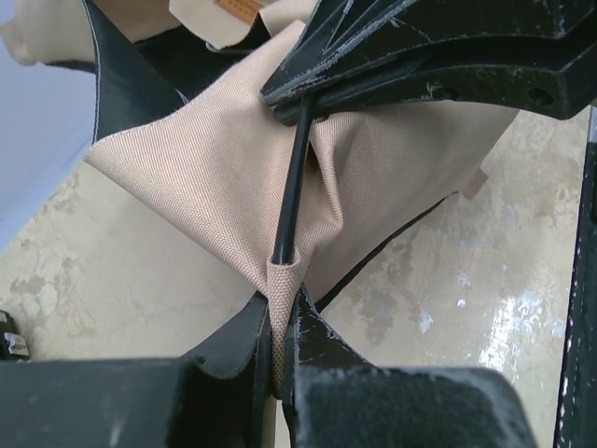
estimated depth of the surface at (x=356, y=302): 423 millimetres
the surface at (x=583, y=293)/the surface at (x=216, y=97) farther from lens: the surface at (x=583, y=293)
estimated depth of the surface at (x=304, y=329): 92 millimetres
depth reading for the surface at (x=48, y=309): 457 millimetres
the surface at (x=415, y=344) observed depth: 395 millimetres
